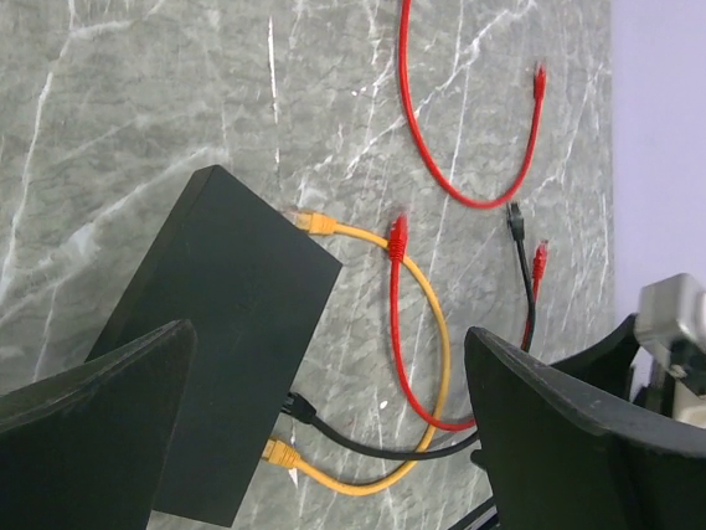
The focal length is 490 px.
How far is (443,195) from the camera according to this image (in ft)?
1.363

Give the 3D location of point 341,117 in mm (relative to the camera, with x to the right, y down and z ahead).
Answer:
(-8, -101, 334)

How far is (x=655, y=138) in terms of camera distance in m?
0.705

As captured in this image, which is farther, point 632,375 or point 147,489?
point 632,375

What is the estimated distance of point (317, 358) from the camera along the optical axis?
1.044 ft

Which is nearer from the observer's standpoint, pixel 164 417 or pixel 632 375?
pixel 164 417

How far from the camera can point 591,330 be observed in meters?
0.654

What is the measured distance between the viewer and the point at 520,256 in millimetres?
508

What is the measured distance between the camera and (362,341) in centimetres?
34.7

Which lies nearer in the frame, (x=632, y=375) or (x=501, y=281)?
(x=632, y=375)

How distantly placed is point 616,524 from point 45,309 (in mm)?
225

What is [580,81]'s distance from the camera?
62.5cm

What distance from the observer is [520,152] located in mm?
511

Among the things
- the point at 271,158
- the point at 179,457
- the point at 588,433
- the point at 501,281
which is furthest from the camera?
the point at 501,281

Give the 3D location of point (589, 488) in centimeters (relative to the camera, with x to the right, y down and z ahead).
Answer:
(3.6, 3.4, 7.2)

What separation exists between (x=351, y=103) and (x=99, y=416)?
0.290 meters

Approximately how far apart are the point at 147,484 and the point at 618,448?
0.339 feet

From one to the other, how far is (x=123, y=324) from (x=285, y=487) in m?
0.156

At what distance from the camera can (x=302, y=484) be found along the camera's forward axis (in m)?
0.309

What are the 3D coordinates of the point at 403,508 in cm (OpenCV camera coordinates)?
(4.0, 19.3, 38.0)

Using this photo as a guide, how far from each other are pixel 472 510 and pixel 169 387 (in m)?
0.411

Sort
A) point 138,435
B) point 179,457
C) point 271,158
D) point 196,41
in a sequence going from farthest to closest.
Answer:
point 271,158, point 196,41, point 179,457, point 138,435

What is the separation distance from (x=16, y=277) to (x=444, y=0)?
386 mm
